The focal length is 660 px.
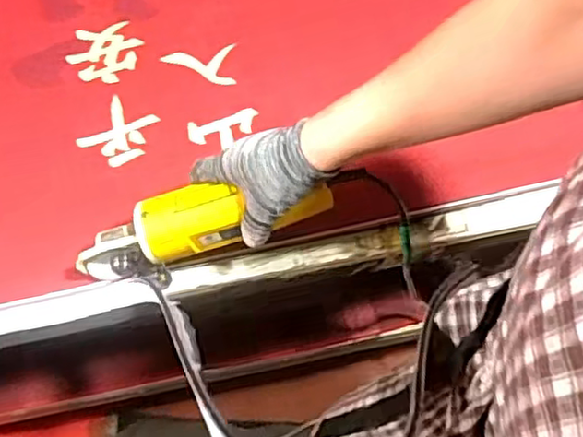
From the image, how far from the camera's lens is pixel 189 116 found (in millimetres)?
728

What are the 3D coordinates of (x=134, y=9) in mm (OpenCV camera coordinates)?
(-192, -256, 788)

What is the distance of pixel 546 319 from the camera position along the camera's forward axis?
23.2cm

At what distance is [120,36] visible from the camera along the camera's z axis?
769mm

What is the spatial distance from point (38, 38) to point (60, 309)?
1.122 ft

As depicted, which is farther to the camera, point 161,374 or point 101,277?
point 161,374

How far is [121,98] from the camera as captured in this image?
737 millimetres

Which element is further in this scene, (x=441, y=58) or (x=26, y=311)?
(x=26, y=311)

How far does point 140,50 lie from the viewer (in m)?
0.764

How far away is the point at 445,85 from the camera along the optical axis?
43.6cm

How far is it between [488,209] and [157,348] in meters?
0.529

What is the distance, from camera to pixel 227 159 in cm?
55.4

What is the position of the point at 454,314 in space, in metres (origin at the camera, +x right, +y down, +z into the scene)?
(0.129, 0.077, 0.549)

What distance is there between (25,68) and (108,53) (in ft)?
0.318

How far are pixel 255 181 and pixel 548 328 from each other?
32.4 centimetres

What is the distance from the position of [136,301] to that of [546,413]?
18.06 inches

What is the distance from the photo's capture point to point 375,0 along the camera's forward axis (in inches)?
32.51

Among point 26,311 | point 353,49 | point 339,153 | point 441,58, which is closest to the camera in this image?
point 441,58

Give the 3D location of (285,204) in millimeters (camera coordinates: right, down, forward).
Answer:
(-5, -11, 528)

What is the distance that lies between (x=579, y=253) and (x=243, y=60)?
605mm

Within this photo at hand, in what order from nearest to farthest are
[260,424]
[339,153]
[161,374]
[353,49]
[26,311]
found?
[339,153] < [26,311] < [353,49] < [161,374] < [260,424]

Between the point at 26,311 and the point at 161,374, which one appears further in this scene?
the point at 161,374

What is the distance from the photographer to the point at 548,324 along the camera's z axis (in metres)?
0.231
